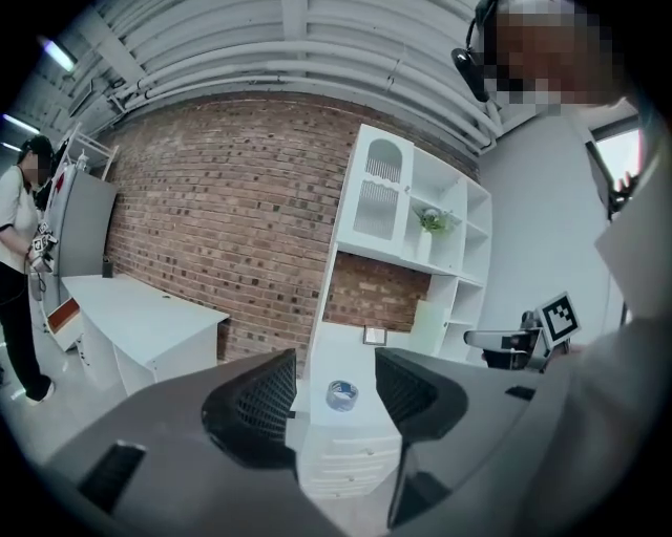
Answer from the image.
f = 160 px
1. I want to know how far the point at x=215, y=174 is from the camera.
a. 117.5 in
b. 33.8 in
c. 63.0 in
b
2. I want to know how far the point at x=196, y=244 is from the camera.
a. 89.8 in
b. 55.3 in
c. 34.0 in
c
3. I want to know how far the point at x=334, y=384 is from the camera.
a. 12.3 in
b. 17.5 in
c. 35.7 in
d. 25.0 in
b
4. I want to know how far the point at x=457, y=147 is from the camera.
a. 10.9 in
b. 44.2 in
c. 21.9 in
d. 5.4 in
b
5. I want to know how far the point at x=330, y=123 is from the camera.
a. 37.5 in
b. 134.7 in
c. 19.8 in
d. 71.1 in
a
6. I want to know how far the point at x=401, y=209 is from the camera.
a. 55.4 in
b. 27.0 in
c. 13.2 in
b
